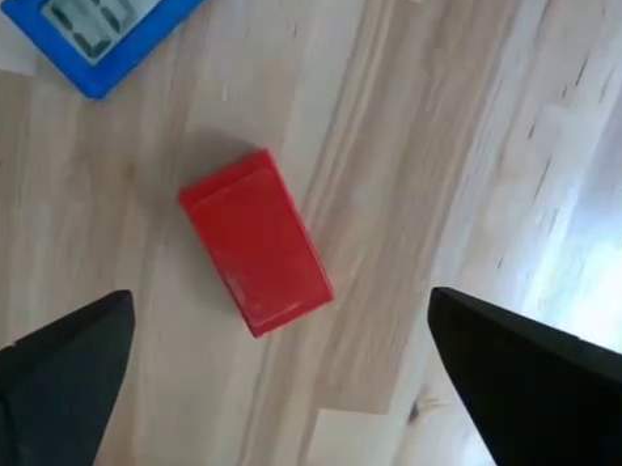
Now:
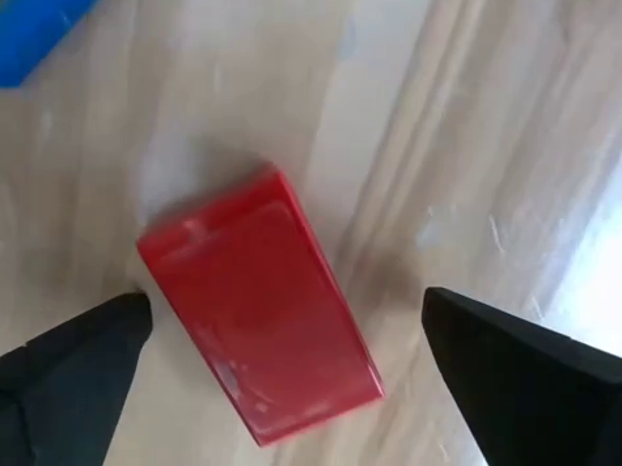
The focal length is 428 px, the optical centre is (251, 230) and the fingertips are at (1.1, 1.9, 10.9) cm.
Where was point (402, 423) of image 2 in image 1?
[350, 326]
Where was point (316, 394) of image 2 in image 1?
[292, 297]
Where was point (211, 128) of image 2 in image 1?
[220, 124]
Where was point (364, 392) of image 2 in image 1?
[323, 295]
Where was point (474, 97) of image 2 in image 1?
[380, 109]
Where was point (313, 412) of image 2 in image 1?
[291, 309]
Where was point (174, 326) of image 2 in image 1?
[195, 260]
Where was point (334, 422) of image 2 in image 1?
[305, 319]
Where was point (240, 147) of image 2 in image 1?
[239, 136]
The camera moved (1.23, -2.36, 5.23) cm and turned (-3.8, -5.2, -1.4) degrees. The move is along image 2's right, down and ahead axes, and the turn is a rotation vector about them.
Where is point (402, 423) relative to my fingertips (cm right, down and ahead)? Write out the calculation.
Match in image 1: (350, 326)
Lens distortion: small
With the camera's turn undone = (350, 326) rotated by (3.8, 5.2, 1.4) degrees = (388, 301)
Parallax in y = 301 - 423 = -122 px
Pixels from centre = 301 - 230 = 71 px
Depth = (focal length * move down - pixels from centre * move ahead) / parallax = (428 * (-2.36) - 71 * 5.23) / (-122) = (-1010.08 - 371.33) / (-122) = -1381.41 / (-122) = 11.3 cm
Right of the camera = (x - centre x) * depth / focal length = (402 - 251) * 11.3 / 428 = 4.0 cm
Down from the camera = (y - centre y) * depth / focal length = (423 - 230) * 11.3 / 428 = 5.1 cm
From the fingertips = (right, down, depth) - fingertips = (4.0, 5.1, 11.3) - (1.1, 1.9, 10.9) = (2.9, 3.2, 0.4) cm
Between the fingers? no
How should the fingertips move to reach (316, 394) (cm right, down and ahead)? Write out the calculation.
Match in image 1: (292, 297)
Lens distortion: small
With the camera's turn undone = (292, 297) rotated by (3.8, 5.2, 1.4) degrees = (330, 270)
Parallax in y = 270 - 394 = -124 px
Pixels from centre = 270 - 230 = 40 px
Depth = (focal length * move down - pixels from centre * move ahead) / parallax = (428 * (-2.36) - 40 * 5.23) / (-124) = (-1010.08 - 209.2) / (-124) = -1219.28 / (-124) = 9.8 cm
Right of the camera = (x - centre x) * depth / focal length = (316 - 251) * 9.8 / 428 = 1.5 cm
Down from the camera = (y - centre y) * depth / focal length = (394 - 230) * 9.8 / 428 = 3.8 cm
From the fingertips = (right, down, depth) - fingertips = (1.5, 3.8, 9.8) - (1.1, 1.9, 10.9) = (0.4, 1.9, -1.1) cm
Between the fingers? maybe
